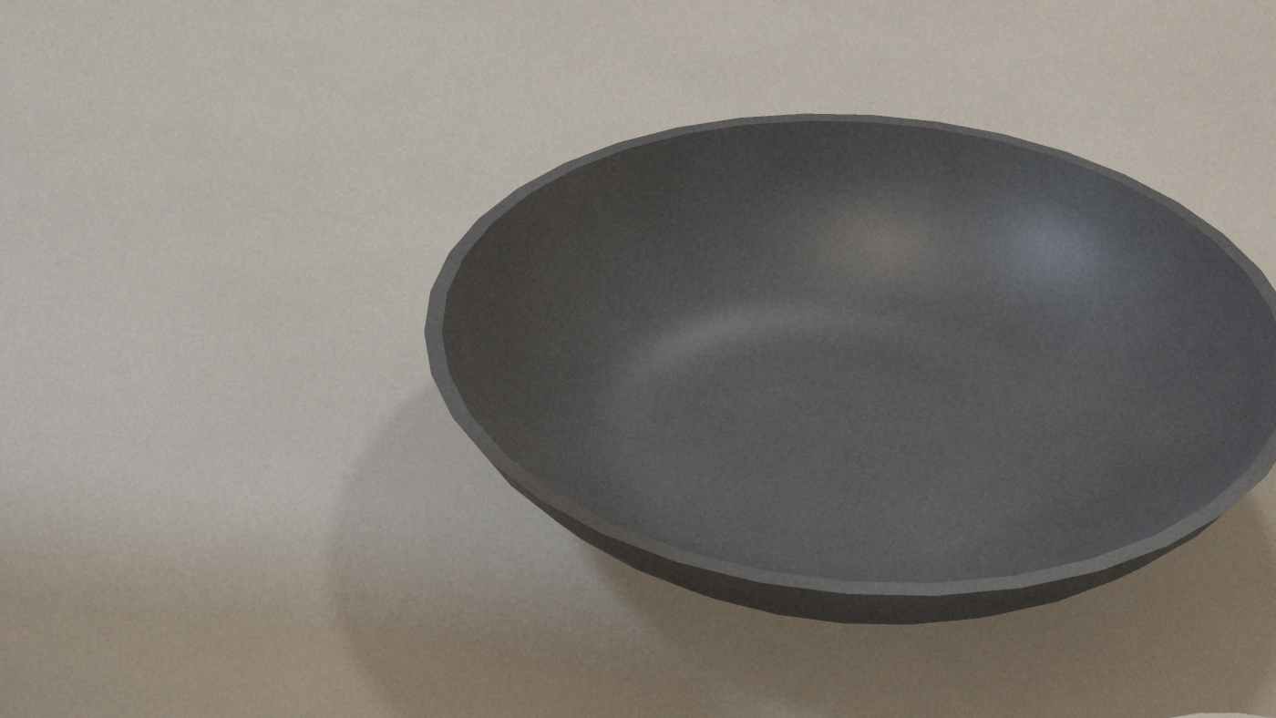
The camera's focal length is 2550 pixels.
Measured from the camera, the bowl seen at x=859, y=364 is 0.480 m away.
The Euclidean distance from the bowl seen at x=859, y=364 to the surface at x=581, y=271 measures 0.056 m.
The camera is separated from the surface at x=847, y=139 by 0.503 m.
